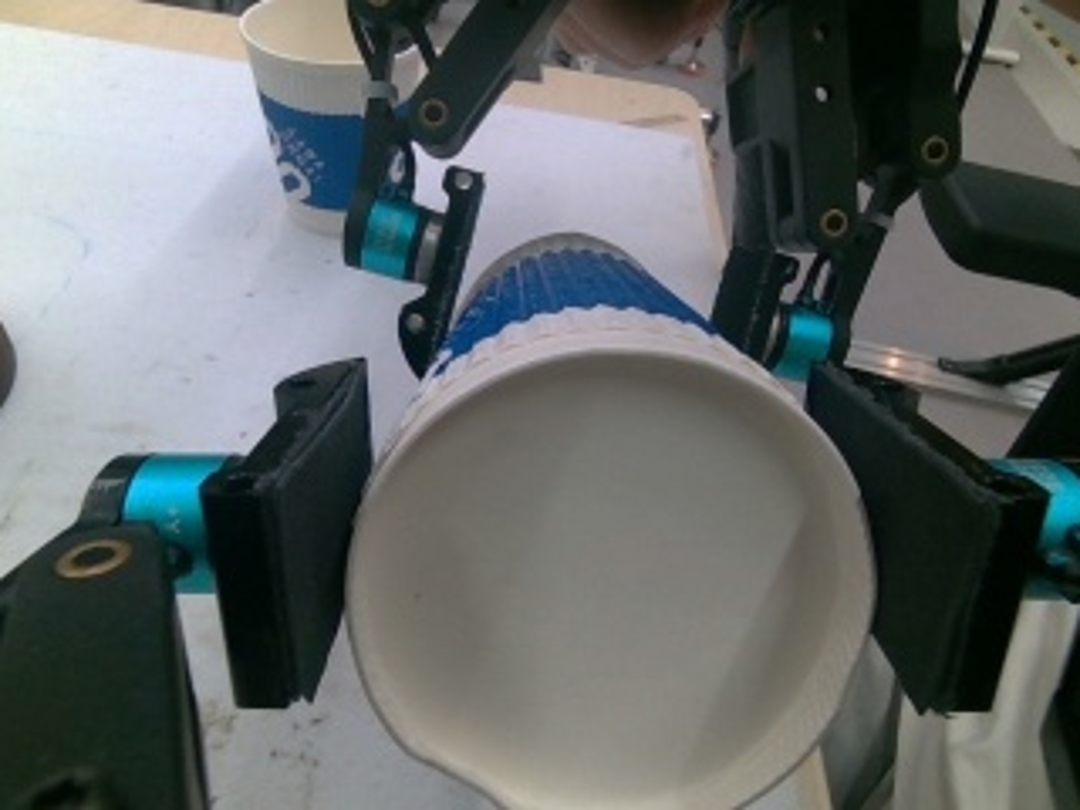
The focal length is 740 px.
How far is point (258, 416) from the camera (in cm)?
28.4
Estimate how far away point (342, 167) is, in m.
0.332
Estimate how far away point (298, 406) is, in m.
0.091
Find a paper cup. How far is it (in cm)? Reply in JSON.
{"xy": [612, 575], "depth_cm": 8.3}
